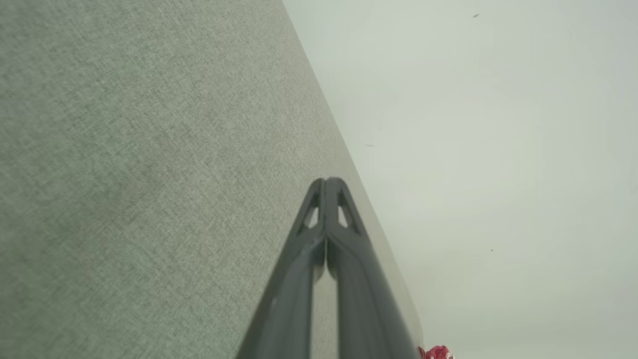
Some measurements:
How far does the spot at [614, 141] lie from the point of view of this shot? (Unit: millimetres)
538 millimetres or so.

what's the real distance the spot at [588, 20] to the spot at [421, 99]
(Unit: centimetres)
roughly 27.6 centimetres

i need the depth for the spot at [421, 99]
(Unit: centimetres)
Maybe 59.9 centimetres.

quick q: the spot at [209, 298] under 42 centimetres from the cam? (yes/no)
yes

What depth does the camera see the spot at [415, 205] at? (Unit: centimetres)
Around 71.8 centimetres.

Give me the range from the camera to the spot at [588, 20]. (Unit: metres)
Close to 0.448 metres.

